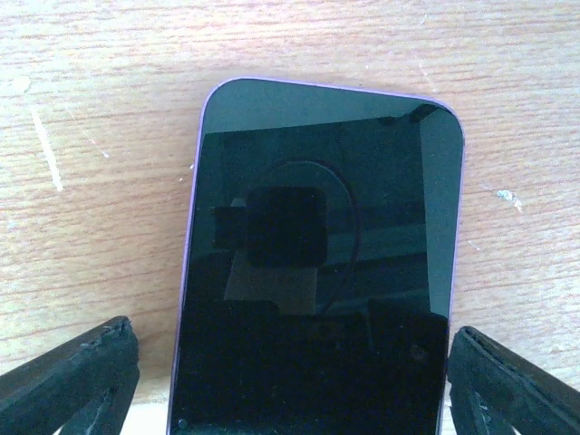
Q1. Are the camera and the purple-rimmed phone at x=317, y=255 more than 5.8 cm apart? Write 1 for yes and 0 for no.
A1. 1

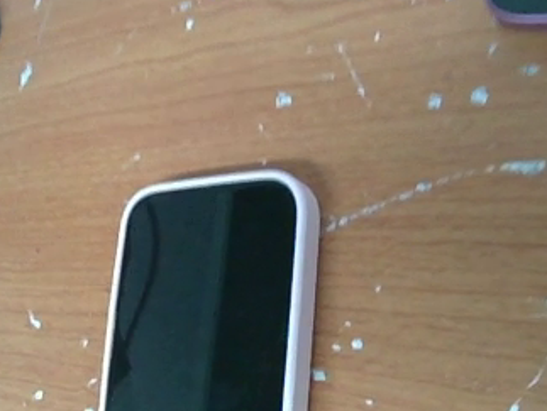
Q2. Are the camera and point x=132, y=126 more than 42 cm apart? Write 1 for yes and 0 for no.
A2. 0

